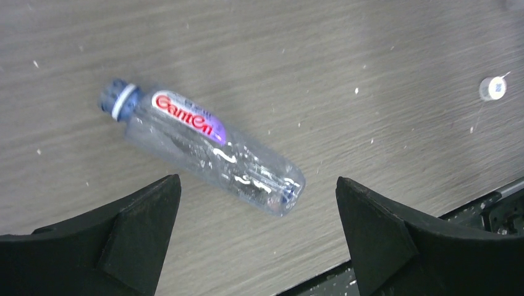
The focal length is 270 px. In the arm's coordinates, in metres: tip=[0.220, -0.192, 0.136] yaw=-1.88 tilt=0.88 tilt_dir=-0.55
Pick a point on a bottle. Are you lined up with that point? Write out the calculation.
Bottle: at (172, 127)
Where the gripper would land, going straight down: (232, 169)
Offset right in the picture: about -0.047 m
Offset up in the picture: about 0.032 m
Picture right, in the arm's axes = (cos(yaw), sin(yaw)) = (cos(-1.88), sin(-1.88)) = (-0.304, -0.953)
Picture up, in the arm's axes = (-sin(yaw), cos(yaw)) = (0.953, -0.304)
Move = offset right * picture right + offset up * picture up = -0.047 * (-0.304, -0.953) + 0.032 * (0.953, -0.304) = (0.045, 0.035) m
Goal = tip + move = (0.220, -0.192) + (0.045, 0.035) = (0.265, -0.157) m
Distance to move = sqrt(0.045^2 + 0.035^2) = 0.057 m
Lined up (within 0.02 m)? 0.057 >= 0.02, so no
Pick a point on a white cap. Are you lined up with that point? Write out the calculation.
White cap: at (497, 86)
Where the gripper would land, going straight down: (232, 169)
Offset right in the picture: about 0.356 m
Offset up in the picture: about 0.095 m
Picture right, in the arm's axes = (cos(yaw), sin(yaw)) = (cos(-1.88), sin(-1.88)) = (-0.304, -0.953)
Picture up, in the arm's axes = (-sin(yaw), cos(yaw)) = (0.953, -0.304)
Move = offset right * picture right + offset up * picture up = 0.356 * (-0.304, -0.953) + 0.095 * (0.953, -0.304) = (-0.018, -0.368) m
Goal = tip + move = (0.220, -0.192) + (-0.018, -0.368) = (0.202, -0.560) m
Distance to move = sqrt((-0.018)^2 + (-0.368)^2) = 0.368 m
Lined up (within 0.02 m)? 0.368 >= 0.02, so no
